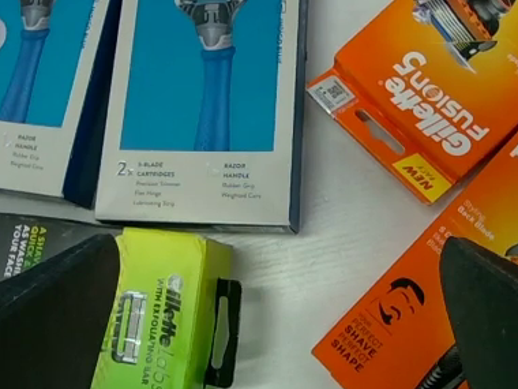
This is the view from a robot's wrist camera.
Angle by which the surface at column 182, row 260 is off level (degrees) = 2
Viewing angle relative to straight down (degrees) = 16
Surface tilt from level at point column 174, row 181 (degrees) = 1
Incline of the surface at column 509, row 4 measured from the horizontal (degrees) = 0
